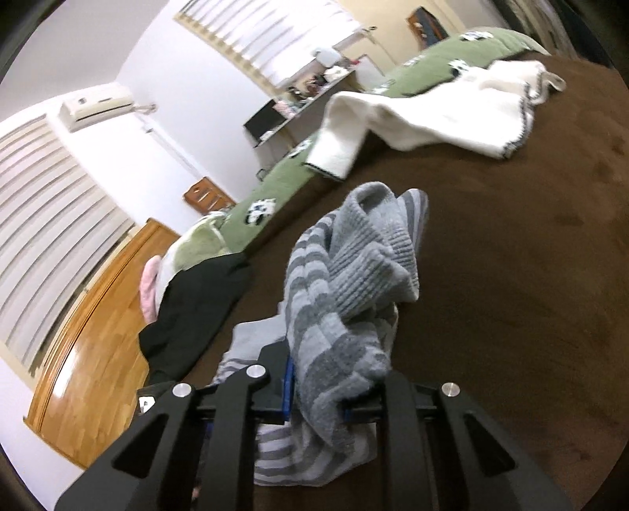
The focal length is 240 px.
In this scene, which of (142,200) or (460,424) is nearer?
(460,424)

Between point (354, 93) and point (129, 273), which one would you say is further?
point (129, 273)

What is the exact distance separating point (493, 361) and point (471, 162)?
32.2 cm

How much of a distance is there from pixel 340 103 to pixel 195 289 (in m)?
0.665

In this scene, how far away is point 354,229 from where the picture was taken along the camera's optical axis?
0.099m

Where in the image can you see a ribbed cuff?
[377,251]

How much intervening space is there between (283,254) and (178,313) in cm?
43.0

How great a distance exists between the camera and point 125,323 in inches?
35.27

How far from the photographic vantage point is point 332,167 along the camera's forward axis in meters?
0.613

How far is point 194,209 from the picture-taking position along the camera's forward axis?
1833 millimetres

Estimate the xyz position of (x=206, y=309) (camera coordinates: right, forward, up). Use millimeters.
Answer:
(-306, 641, -133)

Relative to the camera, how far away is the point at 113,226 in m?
1.131

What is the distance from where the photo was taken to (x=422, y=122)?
40.4 cm

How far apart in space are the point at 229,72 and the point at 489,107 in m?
2.173

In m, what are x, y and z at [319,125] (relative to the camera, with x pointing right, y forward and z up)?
(0.047, 1.813, 1.156)

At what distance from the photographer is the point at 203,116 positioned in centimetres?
182.5

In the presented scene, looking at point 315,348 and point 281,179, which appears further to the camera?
point 281,179

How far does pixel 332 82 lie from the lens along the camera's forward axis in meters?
1.335
